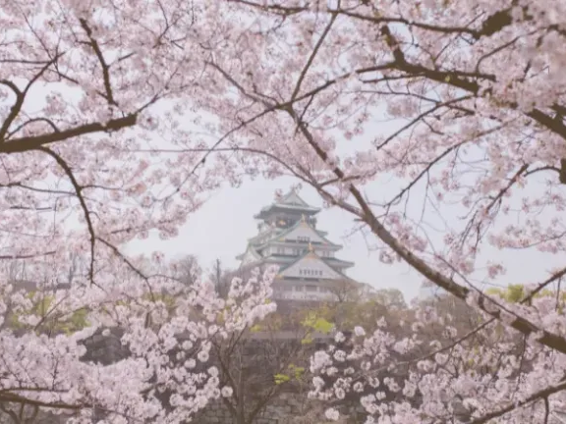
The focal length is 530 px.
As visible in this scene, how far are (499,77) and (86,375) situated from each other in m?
5.85

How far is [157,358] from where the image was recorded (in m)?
9.88

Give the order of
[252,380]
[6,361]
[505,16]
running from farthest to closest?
[252,380], [6,361], [505,16]

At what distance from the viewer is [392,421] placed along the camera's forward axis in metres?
5.37

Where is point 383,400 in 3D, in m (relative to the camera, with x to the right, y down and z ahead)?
(2.81, 5.29, 14.68)

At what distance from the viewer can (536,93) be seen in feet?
7.13

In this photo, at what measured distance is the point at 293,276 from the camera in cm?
4981

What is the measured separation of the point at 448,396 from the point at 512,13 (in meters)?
4.95

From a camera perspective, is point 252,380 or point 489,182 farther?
point 252,380

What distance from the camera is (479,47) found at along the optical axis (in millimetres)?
3834

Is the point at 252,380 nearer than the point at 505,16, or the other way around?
the point at 505,16

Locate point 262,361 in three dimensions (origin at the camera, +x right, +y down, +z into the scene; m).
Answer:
(-0.57, 4.24, 14.90)

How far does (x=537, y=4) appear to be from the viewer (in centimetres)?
210

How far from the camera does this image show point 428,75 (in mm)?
2856

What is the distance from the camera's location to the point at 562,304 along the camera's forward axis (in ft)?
17.1

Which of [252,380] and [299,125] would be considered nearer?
[299,125]

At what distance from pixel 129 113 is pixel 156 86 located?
20.0 inches

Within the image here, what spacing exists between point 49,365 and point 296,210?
174ft

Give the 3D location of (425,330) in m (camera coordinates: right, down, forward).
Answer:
(3.66, 3.03, 13.44)

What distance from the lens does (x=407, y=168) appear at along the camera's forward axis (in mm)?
4634

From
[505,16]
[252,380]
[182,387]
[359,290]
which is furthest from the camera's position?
[359,290]

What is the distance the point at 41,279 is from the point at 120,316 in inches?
82.6

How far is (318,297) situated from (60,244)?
4078cm
